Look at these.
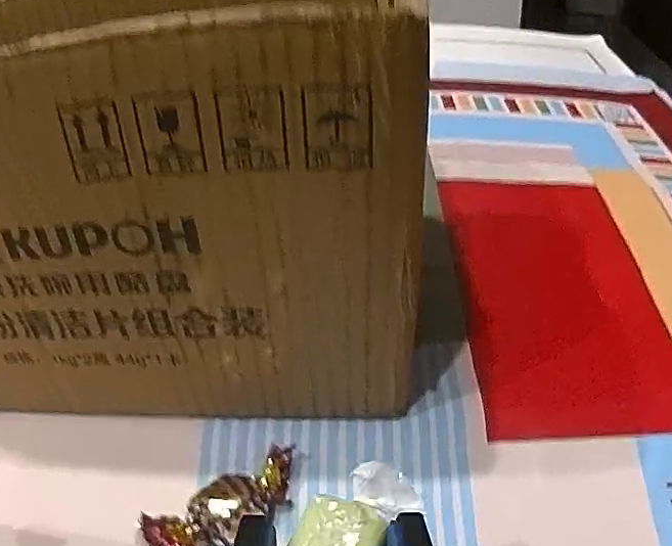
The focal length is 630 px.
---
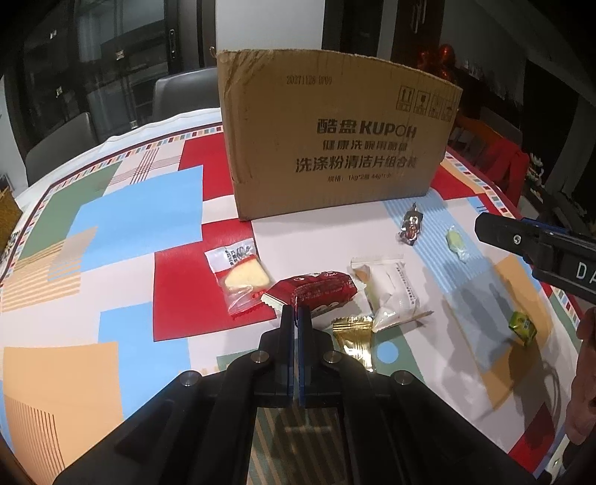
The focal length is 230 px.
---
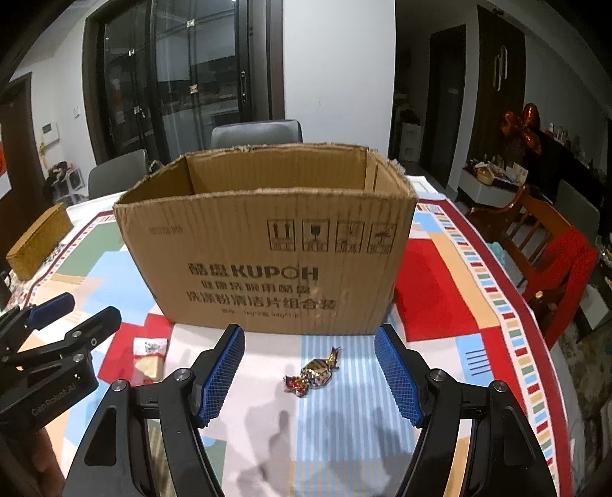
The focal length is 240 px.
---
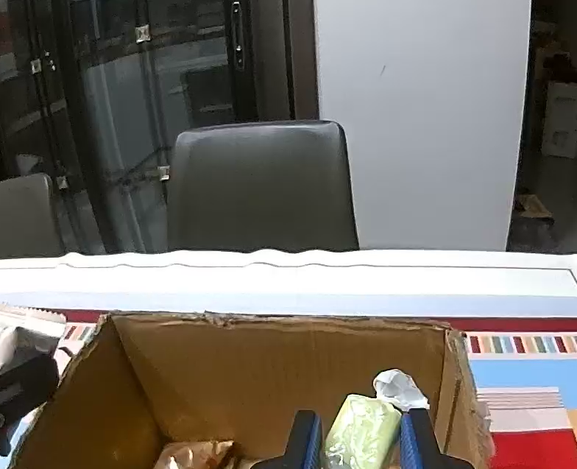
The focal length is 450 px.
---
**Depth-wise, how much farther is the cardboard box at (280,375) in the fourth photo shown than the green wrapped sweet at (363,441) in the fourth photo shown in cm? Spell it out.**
Eighteen centimetres

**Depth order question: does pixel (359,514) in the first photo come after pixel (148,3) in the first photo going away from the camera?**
No

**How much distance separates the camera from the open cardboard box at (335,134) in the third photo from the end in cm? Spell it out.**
Sixteen centimetres

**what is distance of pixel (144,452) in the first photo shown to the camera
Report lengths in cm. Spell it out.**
Twenty-three centimetres

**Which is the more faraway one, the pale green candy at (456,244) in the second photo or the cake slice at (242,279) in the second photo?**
The pale green candy

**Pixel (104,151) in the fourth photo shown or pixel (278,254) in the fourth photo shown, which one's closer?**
Pixel (278,254) in the fourth photo shown

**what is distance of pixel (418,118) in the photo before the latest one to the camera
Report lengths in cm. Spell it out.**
Two hundred seventy centimetres

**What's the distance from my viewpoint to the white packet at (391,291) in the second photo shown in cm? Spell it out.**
Fourteen centimetres

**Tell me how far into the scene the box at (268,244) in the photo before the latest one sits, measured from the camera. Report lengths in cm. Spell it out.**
Fifteen centimetres

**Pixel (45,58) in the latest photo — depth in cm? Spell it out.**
One hundred fifty centimetres

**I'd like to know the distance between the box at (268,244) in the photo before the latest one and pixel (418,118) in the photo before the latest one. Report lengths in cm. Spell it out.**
Three hundred sixty-eight centimetres

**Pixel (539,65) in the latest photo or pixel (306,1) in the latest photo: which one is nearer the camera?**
Pixel (306,1) in the latest photo

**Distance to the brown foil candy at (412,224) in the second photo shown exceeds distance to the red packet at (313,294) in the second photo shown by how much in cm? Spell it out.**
Eight centimetres

